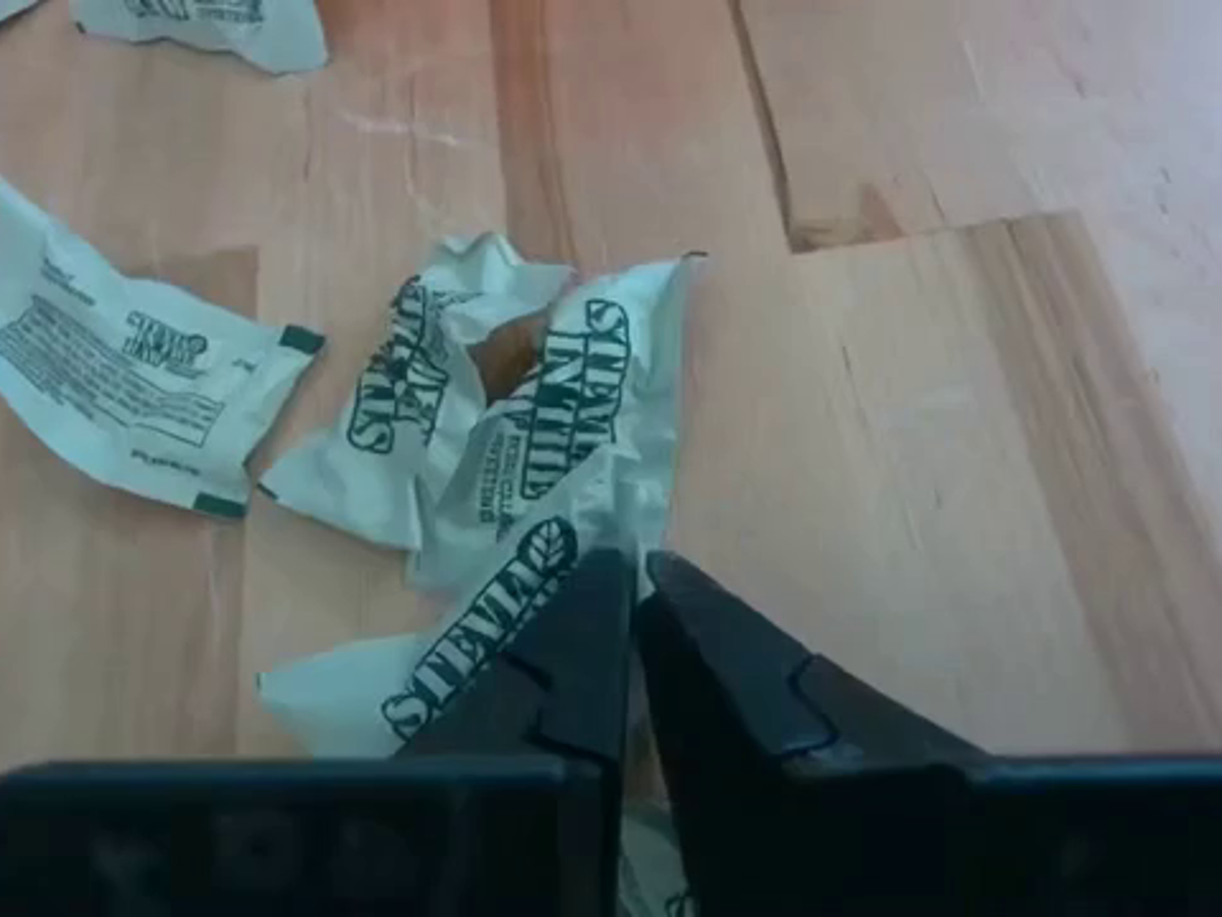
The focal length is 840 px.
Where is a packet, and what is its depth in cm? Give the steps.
Pixel: (146, 380)
Opposite edges: (49, 447), (133, 278)
Size in the image = √((133 − 49)² + (447 − 278)²) = 189 px
Physical size ≈ 2.9 cm
Distance from the camera = focal length × physical size ÷ size in the image = 840 × 2.9 ÷ 189 = 12.9 cm
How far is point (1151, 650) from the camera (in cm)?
10.1
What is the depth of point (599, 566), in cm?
10.0
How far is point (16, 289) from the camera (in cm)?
12.8
